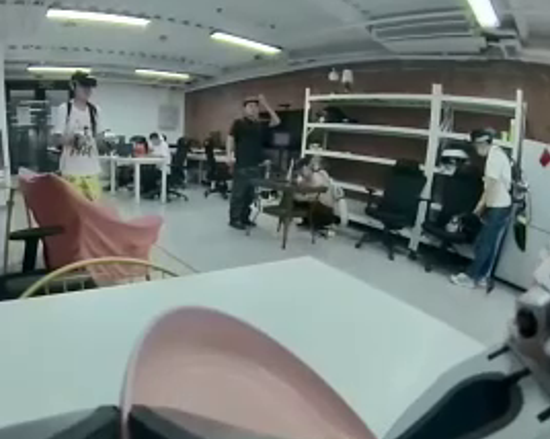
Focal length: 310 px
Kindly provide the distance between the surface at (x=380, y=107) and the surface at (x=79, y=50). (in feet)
16.1
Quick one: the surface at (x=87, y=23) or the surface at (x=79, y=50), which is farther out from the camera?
surface at (x=79, y=50)
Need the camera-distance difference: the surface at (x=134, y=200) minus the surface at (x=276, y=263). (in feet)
13.1
